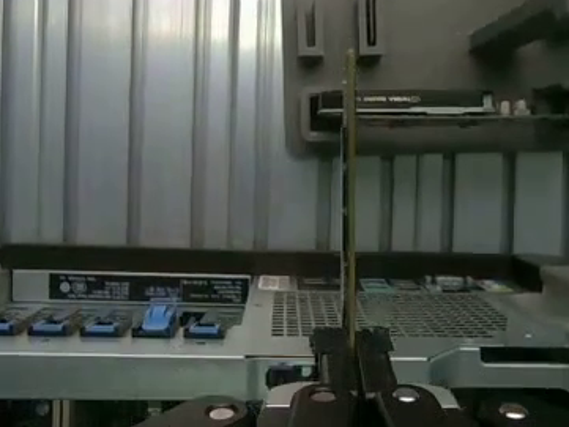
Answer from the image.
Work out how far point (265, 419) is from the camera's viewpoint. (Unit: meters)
The distance between the lens and point (265, 419) is 0.110 m.

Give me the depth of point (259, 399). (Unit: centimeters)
Along the camera's viewing axis, point (259, 399) is 23.0 cm out.

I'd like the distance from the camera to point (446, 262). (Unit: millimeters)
The range from the camera to point (446, 262) is 380 mm.

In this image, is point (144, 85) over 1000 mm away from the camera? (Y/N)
N

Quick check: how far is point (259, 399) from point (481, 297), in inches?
The real-world distance between point (259, 399) and point (481, 297) is approximately 6.3 in.

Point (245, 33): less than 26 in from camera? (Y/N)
Y

